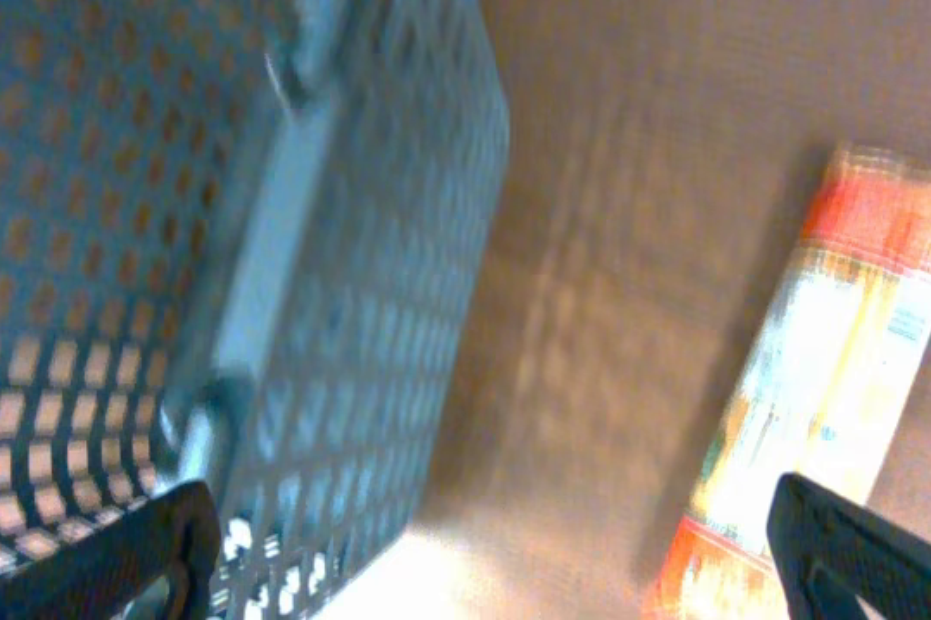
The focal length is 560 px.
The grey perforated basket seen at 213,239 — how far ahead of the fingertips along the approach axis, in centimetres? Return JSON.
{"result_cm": 36.1}
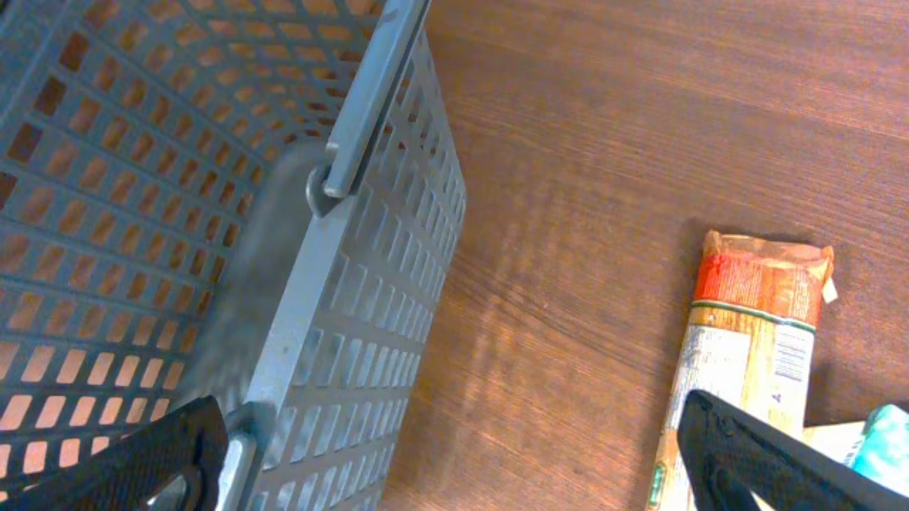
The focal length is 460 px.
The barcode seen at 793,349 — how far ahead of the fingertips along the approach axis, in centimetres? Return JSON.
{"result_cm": 19.8}
